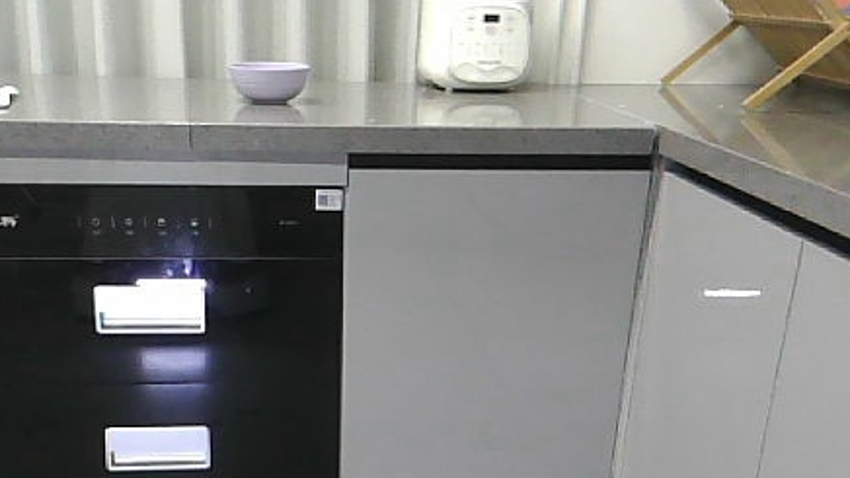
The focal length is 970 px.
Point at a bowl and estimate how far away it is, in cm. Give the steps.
Pixel: (268, 80)
Endpoints: (232, 81), (305, 81)
Size in the image = 305 - 232 = 73 px
Real size ≈ 11.6 cm
Distance = focal length * real size / size in the image = 970 * 11.6 / 73 = 154.1 cm
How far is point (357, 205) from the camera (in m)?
1.45
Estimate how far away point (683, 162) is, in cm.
135.6
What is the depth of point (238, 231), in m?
1.45
